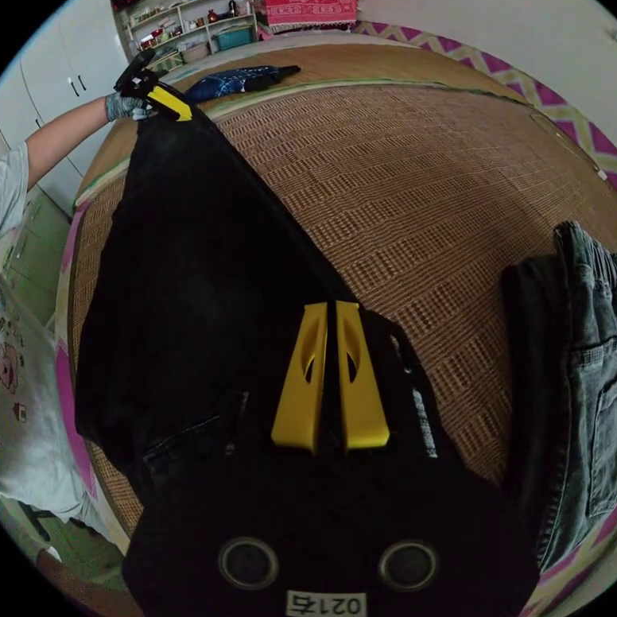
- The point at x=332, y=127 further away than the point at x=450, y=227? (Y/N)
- Y
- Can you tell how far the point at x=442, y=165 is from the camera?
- approximately 33.4 centimeters
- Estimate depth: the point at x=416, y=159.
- approximately 35.4 centimeters
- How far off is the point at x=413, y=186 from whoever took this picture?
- approximately 33.7 centimeters
